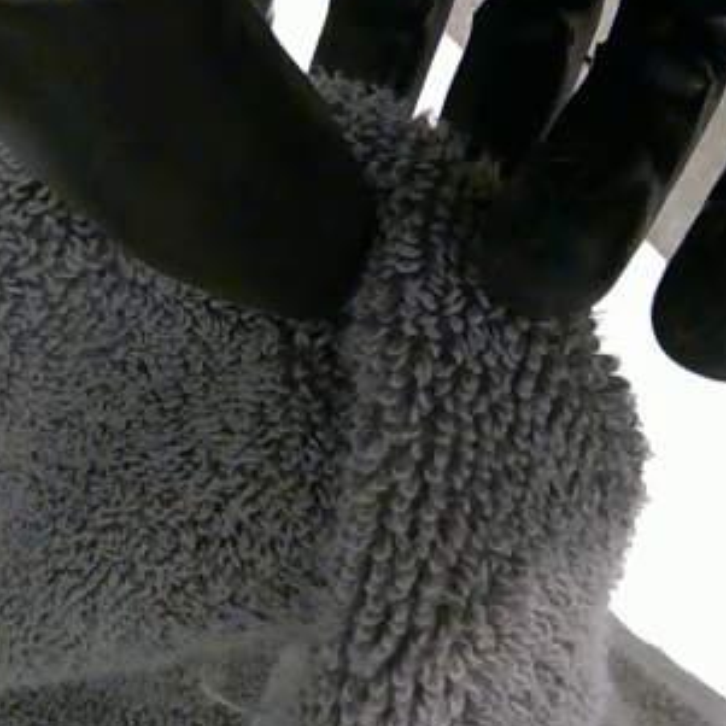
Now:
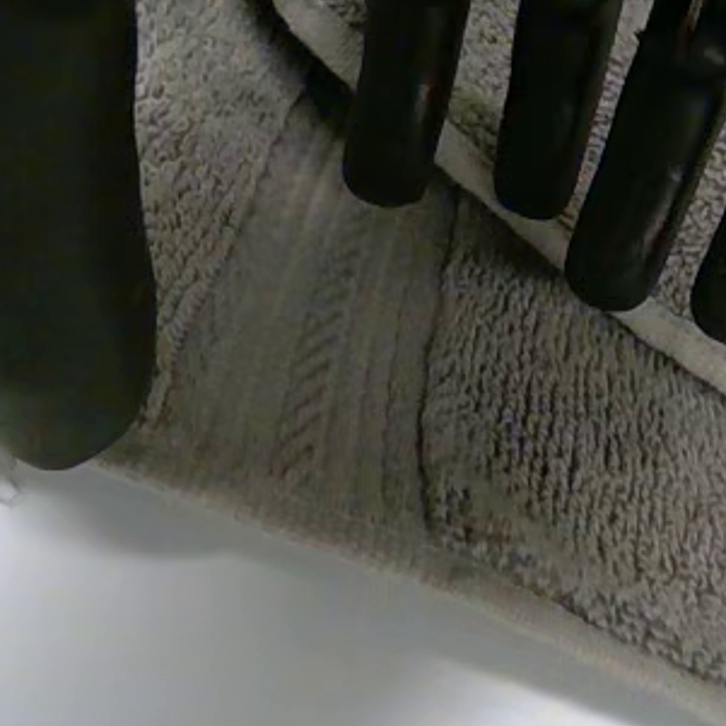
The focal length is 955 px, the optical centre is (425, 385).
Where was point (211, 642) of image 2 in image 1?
out of view
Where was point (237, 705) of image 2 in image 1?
out of view
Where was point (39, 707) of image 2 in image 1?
out of view
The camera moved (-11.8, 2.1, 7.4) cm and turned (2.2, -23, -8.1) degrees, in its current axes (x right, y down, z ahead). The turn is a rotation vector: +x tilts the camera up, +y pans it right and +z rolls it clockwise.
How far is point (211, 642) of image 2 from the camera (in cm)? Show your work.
Match in image 1: out of view, so can't triangulate
Depth ≈ 13.8 cm
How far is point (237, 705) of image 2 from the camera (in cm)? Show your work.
Match in image 1: out of view, so can't triangulate
Depth ≈ 13.4 cm
